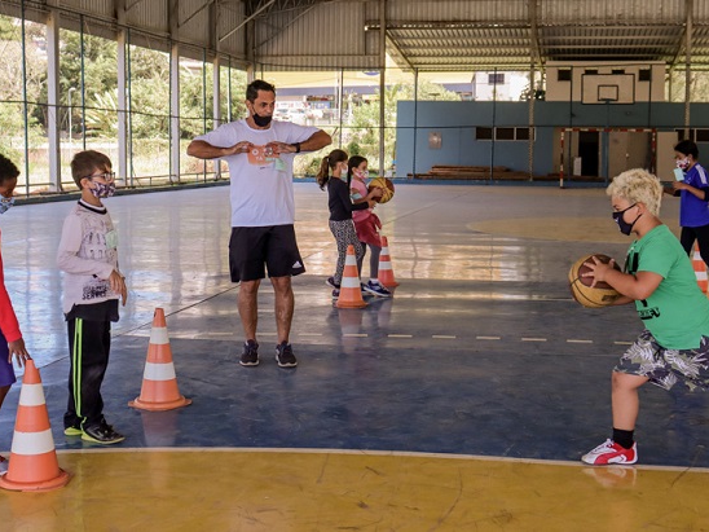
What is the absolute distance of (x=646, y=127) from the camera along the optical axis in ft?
173

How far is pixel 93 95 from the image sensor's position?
59.4 m

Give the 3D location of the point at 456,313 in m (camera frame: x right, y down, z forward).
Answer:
(1.08, 0.51, 10.59)

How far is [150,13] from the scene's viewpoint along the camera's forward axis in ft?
139

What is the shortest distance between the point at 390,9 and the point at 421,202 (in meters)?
21.4

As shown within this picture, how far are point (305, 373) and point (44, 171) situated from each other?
4057 centimetres

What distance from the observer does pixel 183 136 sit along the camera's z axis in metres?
63.3

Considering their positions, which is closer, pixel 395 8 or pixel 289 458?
pixel 289 458

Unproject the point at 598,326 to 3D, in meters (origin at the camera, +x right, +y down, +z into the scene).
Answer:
(2.40, 0.60, 9.79)

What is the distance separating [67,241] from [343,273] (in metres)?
5.71

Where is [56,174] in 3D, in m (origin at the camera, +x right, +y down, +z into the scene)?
(-10.31, -3.18, 34.93)

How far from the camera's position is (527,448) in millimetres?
5676

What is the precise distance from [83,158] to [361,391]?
8.40 ft

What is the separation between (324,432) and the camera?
19.7 ft

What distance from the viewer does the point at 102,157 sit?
18.9 ft

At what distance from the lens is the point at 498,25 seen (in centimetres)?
4986

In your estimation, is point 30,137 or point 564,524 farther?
point 30,137

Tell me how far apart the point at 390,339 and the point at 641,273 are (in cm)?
433

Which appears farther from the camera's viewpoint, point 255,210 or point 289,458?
point 255,210

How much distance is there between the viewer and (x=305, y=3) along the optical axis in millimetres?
53429

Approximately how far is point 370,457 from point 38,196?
99.1ft

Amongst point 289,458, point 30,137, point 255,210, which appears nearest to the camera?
point 289,458

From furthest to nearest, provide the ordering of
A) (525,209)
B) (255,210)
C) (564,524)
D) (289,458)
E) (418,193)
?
(418,193) → (525,209) → (255,210) → (289,458) → (564,524)
